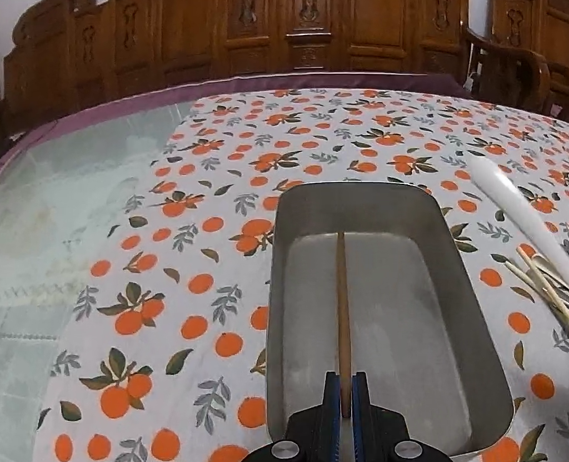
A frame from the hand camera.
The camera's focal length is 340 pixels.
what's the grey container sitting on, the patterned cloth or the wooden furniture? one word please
cloth
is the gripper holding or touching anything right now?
its jaws are around the lower end of a thin brown stick, but it's hard to tell if they're actually gripping it.
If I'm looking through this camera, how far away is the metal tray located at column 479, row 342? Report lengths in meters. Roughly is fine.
0.17
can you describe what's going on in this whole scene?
a grey metal tray with a thin brown stick in it sits on a white cloth printed with oranges and leaves, and a dark gripper reaches in from the bottom edge. off to the right there's a long white object and a few pale sticks. carved dark wooden furniture runs along the background.
